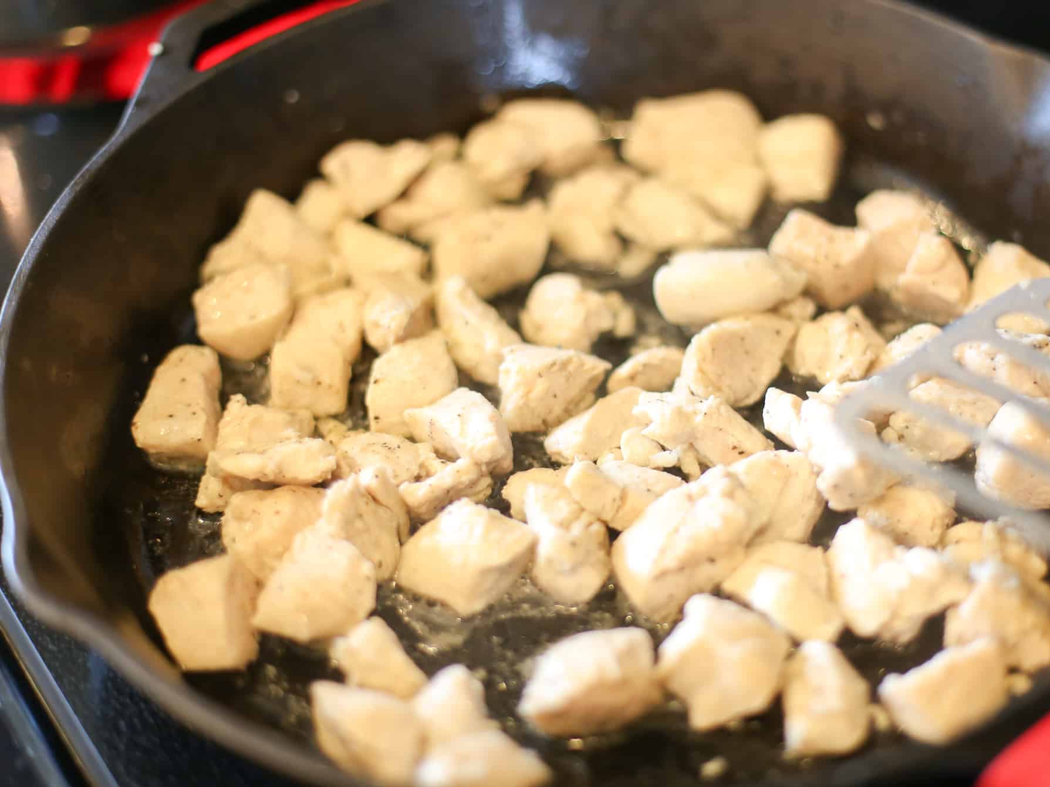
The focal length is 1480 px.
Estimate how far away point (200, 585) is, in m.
0.316
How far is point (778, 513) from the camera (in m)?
0.334
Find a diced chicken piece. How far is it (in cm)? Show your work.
Location: (722, 284)
Edge pixels: (652, 291), (805, 276)
Span in pixels = √((805 − 652)² + (291 − 276)²) = 154 px
Actual span ≈ 3.9 cm
Depth = focal length × actual span ÷ span in pixels = 1480 × 3.9 ÷ 154 = 37.5 cm
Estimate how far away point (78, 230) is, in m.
0.349
